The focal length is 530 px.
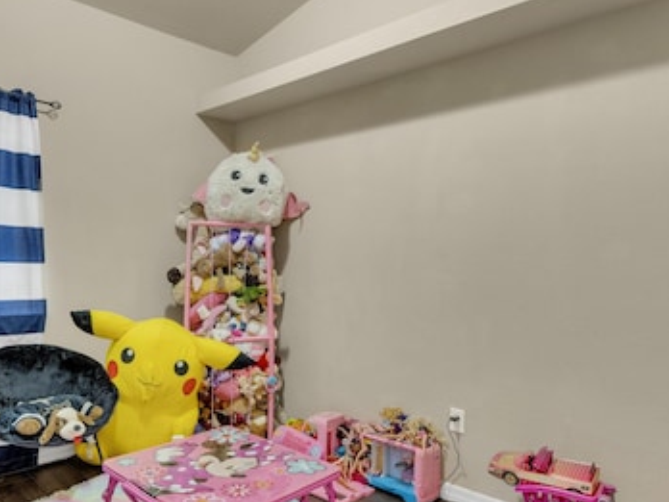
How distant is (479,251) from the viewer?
273 cm

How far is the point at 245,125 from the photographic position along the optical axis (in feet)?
12.7

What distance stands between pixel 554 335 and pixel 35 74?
297 centimetres

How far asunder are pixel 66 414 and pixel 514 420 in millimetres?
2125

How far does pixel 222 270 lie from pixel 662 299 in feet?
7.48

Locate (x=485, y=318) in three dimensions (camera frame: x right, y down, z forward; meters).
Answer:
(0.70, 0.33, 2.70)

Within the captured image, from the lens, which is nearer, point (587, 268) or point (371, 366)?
point (587, 268)

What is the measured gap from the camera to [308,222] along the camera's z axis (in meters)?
3.43

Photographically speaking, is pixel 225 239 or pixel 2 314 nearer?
pixel 2 314

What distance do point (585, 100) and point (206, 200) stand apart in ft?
6.82

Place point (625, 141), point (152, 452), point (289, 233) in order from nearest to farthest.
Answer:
point (152, 452) → point (625, 141) → point (289, 233)

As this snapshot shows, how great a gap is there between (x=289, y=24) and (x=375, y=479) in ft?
9.32

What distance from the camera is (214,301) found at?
3.27 metres

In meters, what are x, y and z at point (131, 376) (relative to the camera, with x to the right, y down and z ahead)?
(-1.07, 0.66, 2.62)

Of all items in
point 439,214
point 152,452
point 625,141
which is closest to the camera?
point 152,452

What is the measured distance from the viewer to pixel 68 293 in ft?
9.50

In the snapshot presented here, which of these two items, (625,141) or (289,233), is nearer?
(625,141)

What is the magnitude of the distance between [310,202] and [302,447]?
1.50 m

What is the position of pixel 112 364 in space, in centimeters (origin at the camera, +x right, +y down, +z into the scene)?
(-121, 62, 269)

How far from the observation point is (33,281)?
265 cm

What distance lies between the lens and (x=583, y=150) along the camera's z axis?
2481 millimetres

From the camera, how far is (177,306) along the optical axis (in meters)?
3.52

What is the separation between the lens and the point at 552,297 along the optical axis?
2533 millimetres
